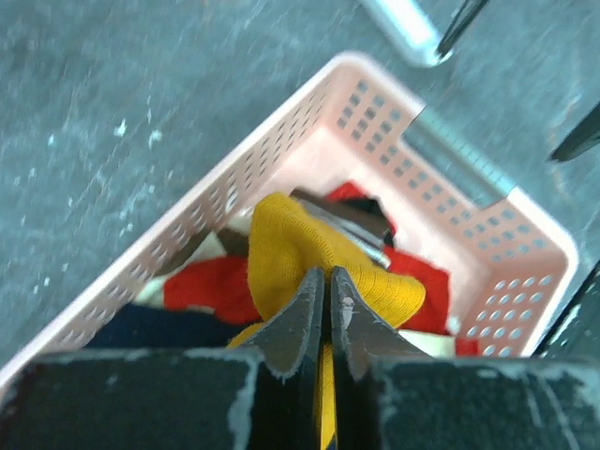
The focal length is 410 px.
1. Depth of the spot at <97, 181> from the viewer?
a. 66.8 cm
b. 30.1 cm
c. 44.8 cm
b.
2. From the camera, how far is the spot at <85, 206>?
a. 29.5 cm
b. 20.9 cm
a.
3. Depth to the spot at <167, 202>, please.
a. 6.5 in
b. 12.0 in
b.
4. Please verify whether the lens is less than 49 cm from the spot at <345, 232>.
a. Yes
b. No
a.
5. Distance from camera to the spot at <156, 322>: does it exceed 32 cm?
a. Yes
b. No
b.
